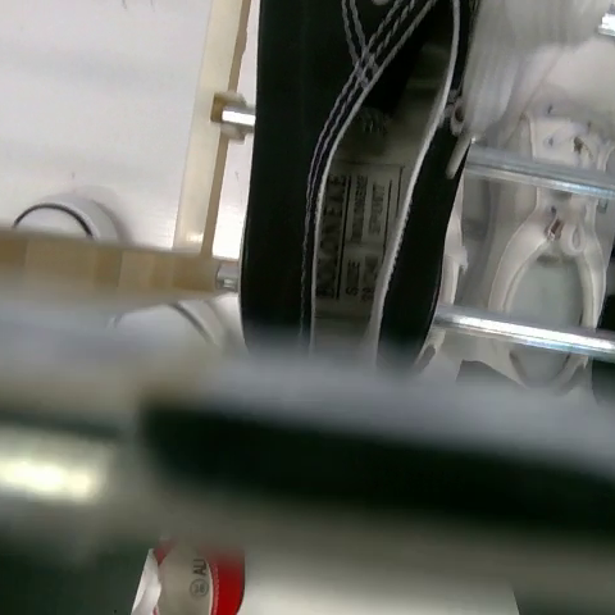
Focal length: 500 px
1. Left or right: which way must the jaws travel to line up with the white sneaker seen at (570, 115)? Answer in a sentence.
The white sneaker seen at (570, 115) lies to the gripper's right.
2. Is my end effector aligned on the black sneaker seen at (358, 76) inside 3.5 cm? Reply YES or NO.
NO.
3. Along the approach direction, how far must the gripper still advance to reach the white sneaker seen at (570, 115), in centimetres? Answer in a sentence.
The approach-axis offset between the TCP and the white sneaker seen at (570, 115) is 18.2 cm.
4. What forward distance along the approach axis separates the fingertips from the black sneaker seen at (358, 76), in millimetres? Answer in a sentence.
To be level with the black sneaker seen at (358, 76), the gripper must still advance 29 mm.
